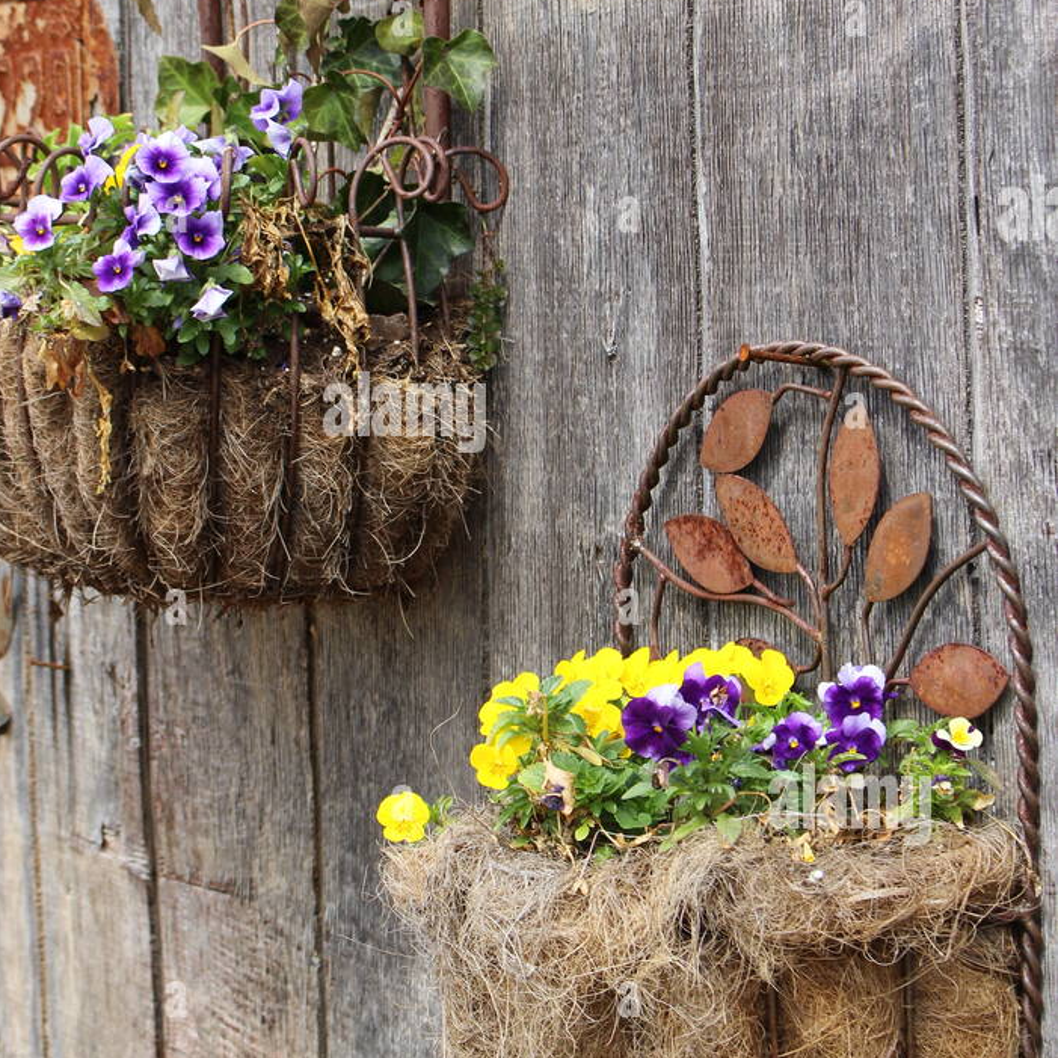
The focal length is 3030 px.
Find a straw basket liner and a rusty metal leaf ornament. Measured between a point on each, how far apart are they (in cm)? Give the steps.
Straw basket liner: pixel (752, 993), depth ≈ 156.4 cm
Rusty metal leaf ornament: pixel (853, 477), depth ≈ 167.9 cm
Gap across the image ≈ 27.5 cm
Depth gap = 167.9 - 156.4 = 11.5 cm
Distance = sqrt(gap across the image^2 + depth gap^2) = sqrt(27.5^2 + 11.5^2) = 29.8 cm
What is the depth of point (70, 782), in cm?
228.1
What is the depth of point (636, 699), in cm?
162.0
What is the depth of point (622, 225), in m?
1.801
